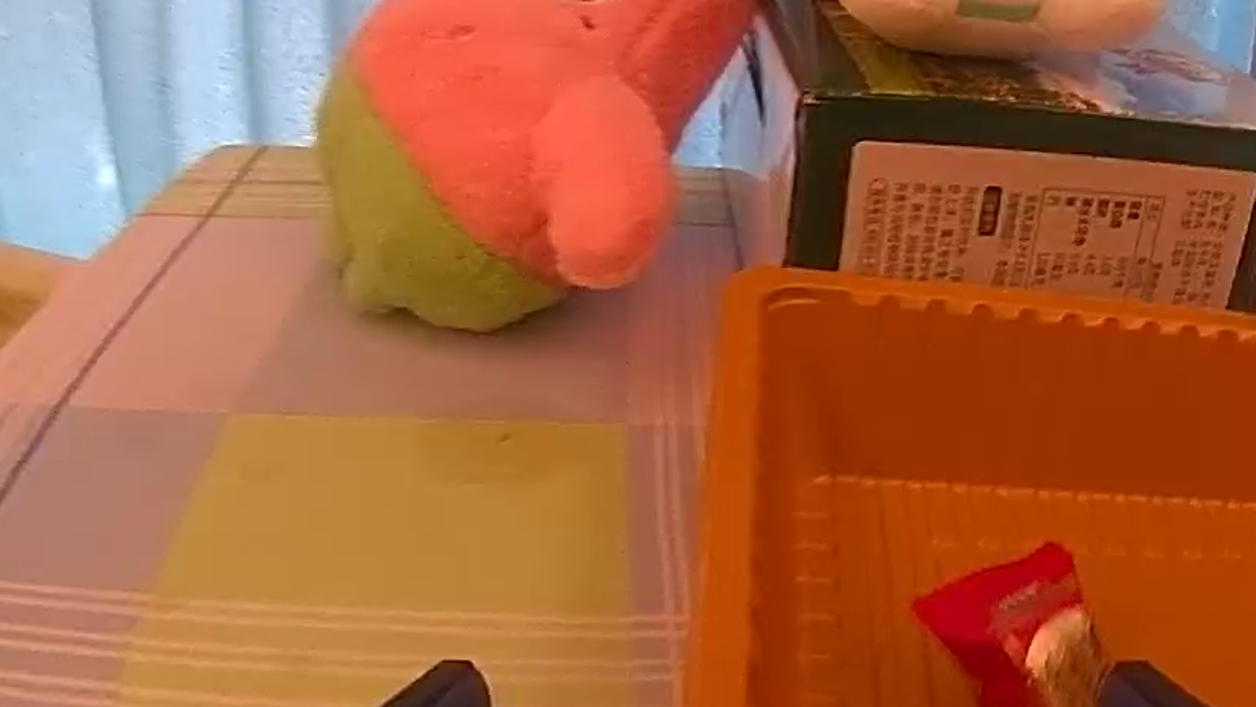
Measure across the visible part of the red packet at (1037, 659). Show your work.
Actual size ≈ 3.3 cm
Edges: (973, 684), (1096, 637)
Size in pixels = √((1096 - 973)² + (684 - 637)²) = 132 px
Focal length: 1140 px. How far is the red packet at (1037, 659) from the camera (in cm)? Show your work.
Distance from the camera = focal length · actual size / size in pixels = 1140 · 3.3 / 132 = 28.5 cm
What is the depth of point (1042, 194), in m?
0.37
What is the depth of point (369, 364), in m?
0.41
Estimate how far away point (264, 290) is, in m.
0.45
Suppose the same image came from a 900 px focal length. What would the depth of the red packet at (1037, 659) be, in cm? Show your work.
Distance from the camera = focal length · actual size / size in pixels = 900 · 3.3 / 132 = 22.5 cm
